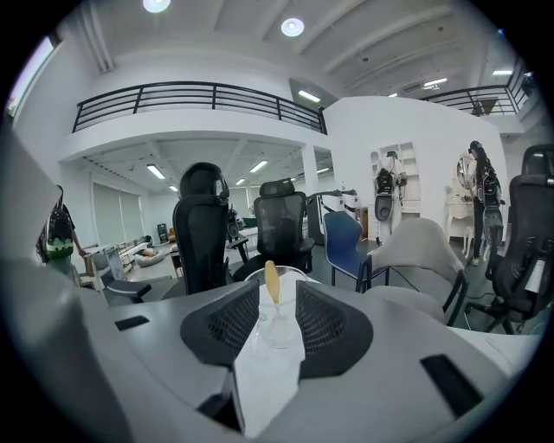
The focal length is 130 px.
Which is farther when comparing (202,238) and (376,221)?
(376,221)

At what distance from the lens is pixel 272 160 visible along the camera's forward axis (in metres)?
4.354

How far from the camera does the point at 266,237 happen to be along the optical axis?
3.954ft

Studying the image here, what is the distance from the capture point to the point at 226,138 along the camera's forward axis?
2163mm

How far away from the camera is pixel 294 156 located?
3978mm

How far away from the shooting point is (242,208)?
269.48 inches

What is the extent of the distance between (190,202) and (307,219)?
8.146ft

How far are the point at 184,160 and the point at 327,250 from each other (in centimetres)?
409.6

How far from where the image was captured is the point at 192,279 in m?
0.396

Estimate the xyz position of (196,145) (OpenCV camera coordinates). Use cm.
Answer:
(-187.1, -169.0, 249.0)

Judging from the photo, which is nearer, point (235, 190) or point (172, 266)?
point (172, 266)

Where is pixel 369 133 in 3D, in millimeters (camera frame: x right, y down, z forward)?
(2018, -1891, 2233)

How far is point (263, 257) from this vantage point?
1175 millimetres

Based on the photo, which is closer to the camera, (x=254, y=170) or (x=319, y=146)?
(x=319, y=146)

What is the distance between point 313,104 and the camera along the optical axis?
14.581 ft

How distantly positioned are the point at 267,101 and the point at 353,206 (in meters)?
3.089

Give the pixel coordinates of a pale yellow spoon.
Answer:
[273, 281]

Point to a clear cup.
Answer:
[275,324]

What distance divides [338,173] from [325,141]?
982 mm
